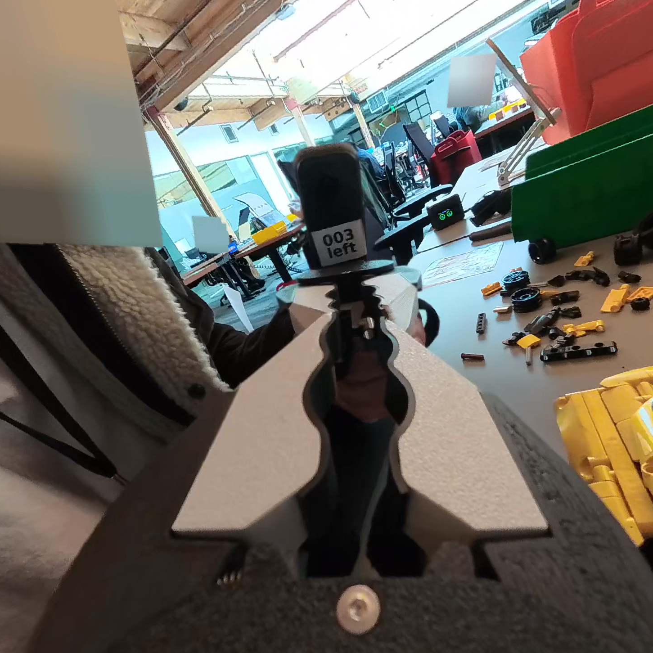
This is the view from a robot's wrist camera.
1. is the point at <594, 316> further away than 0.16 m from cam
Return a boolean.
true
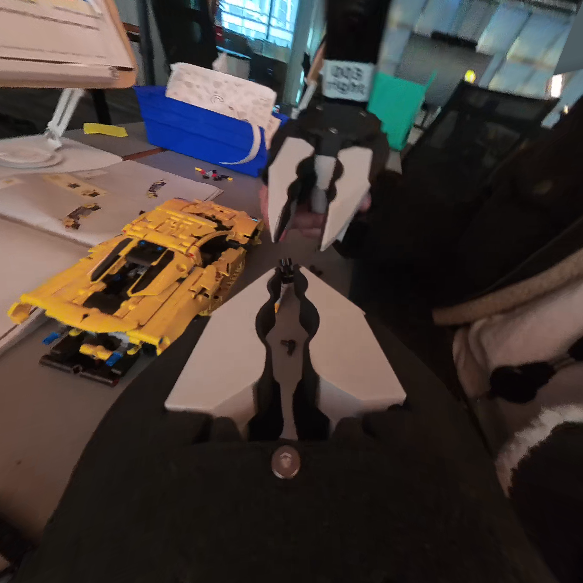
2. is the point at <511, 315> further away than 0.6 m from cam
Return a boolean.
false
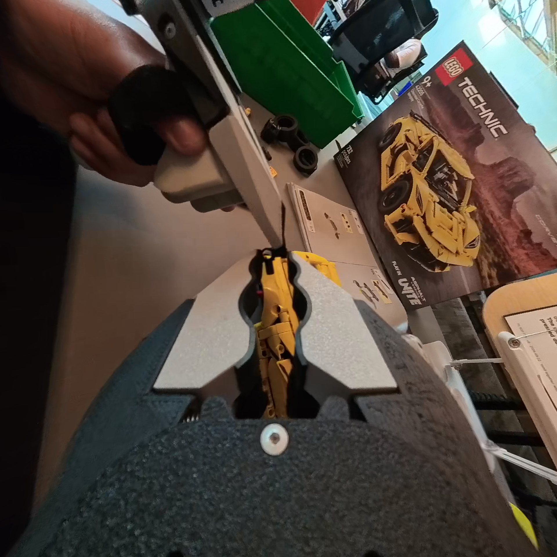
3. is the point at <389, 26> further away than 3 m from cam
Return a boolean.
false
